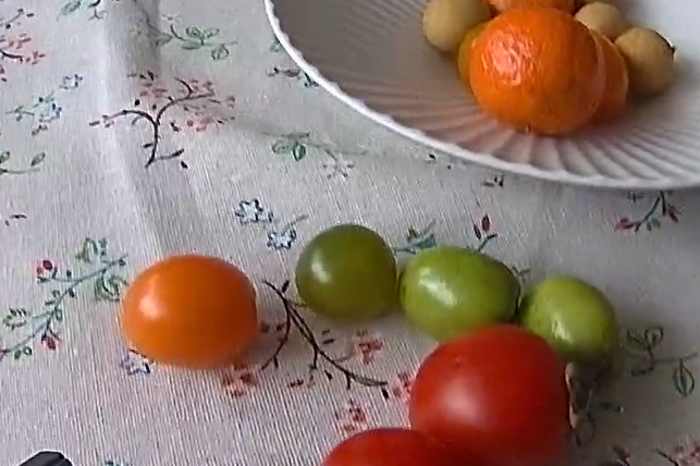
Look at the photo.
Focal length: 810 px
### If something struck the red tomato at [491, 391] on its left as seen in the photo, would the red tomato at [491, 391] move toward the middle or the edge of the frame?
A) the middle
B) the edge
B

### First claim: the red tomato at [491, 391] is nearer the camera than the tan round fruit at [454, 13]. Second claim: the tan round fruit at [454, 13] is nearer the camera than the red tomato at [491, 391]. Which is false, the second claim or the first claim?
A) the first claim
B) the second claim
B

### Dragging a cursor across the photo from the right edge to the left edge, which would it pass first, the orange tomato at [188, 313] or the tan round fruit at [454, 13]?
A) the tan round fruit
B) the orange tomato
A

### If someone viewed this photo upside down, would the orange tomato at [188, 313] look higher than the red tomato at [491, 391] to them?
A) yes
B) no
B

